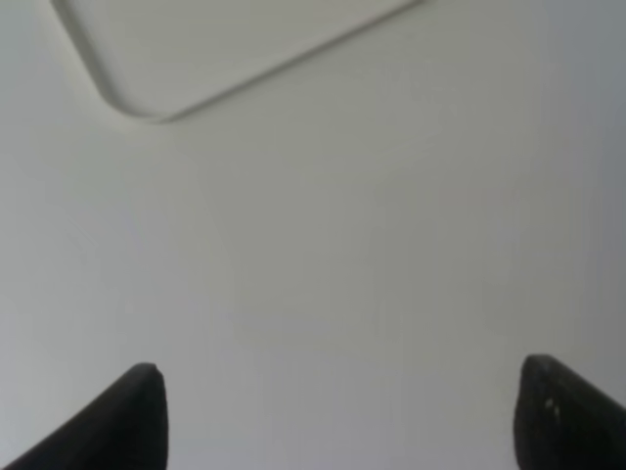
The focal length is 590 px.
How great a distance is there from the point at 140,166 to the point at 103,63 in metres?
0.077

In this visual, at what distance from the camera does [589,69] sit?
0.417 metres

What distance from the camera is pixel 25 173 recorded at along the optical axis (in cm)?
38.7

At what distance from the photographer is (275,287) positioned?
37.7cm

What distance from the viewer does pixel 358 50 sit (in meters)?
0.413

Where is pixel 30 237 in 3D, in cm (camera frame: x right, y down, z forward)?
(-17.8, 0.3, 37.9)

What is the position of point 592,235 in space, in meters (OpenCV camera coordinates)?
(0.184, 0.002, 0.395)

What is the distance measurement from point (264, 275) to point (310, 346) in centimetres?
5.3

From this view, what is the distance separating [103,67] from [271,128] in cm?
12.0

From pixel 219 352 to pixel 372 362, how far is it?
0.310 ft

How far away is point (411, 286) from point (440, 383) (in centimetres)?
6.2

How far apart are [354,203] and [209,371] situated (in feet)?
0.460

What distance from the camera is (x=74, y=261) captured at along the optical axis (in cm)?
37.7

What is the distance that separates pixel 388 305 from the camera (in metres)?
0.378

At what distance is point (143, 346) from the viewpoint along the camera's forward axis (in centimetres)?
36.7

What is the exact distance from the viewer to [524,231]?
0.393 meters

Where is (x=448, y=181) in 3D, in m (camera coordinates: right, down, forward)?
(0.091, -0.034, 0.397)

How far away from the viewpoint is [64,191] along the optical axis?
0.386 meters
